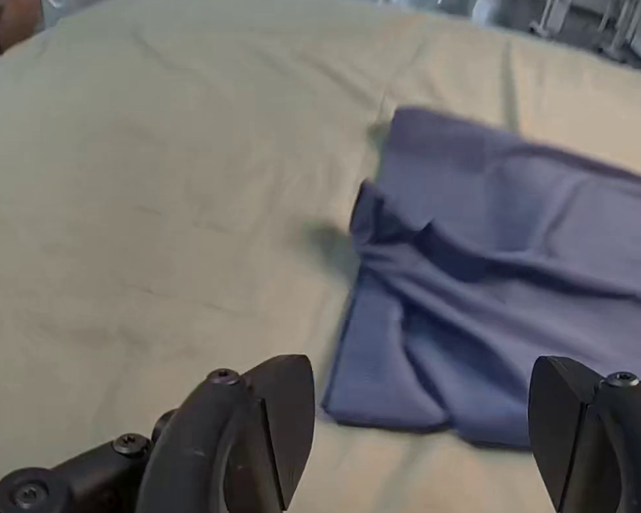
How far is the spot at pixel 639,146 from me, looking through this camera?
A. 37 centimeters B. 21 centimeters
A. 37 centimeters
How far is the spot at pixel 381,220 from me, looking through this camera?
A. 13 centimeters B. 25 centimeters C. 7 centimeters
B. 25 centimeters
How far is the spot at pixel 152,381 from me, looking through this camera?
A. 20 centimeters B. 39 centimeters C. 150 centimeters D. 77 centimeters
A. 20 centimeters
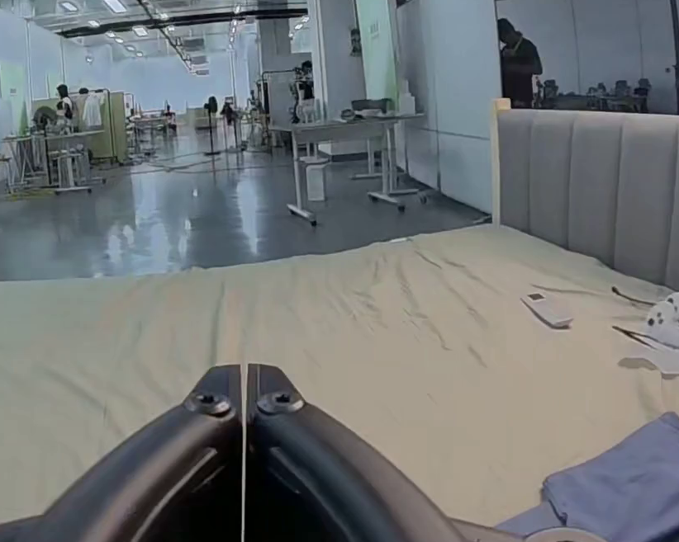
How far is the spot at pixel 445,351 from me, looking through this camera?
A. 21 centimeters B. 11 centimeters C. 80 centimeters D. 41 centimeters
C. 80 centimeters
How far is the spot at pixel 210,79 from me, looking through this camera?
A. 300 centimeters B. 659 centimeters C. 1449 centimeters D. 3186 centimeters
B. 659 centimeters
How far is the spot at pixel 463,71 from me, looking through this camera?
A. 127 centimeters B. 80 centimeters C. 318 centimeters D. 201 centimeters
C. 318 centimeters
